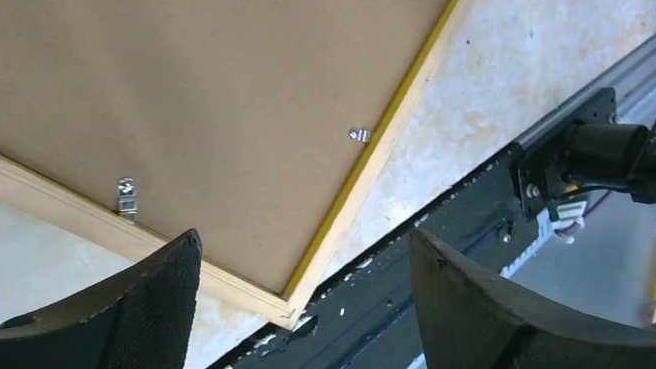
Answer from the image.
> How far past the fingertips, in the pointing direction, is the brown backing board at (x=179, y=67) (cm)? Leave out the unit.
10.7
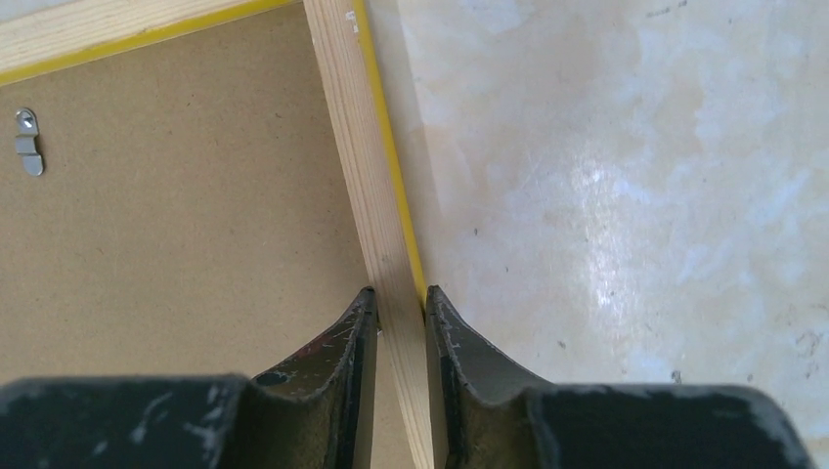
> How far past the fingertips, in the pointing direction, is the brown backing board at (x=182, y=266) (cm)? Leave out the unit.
1.5
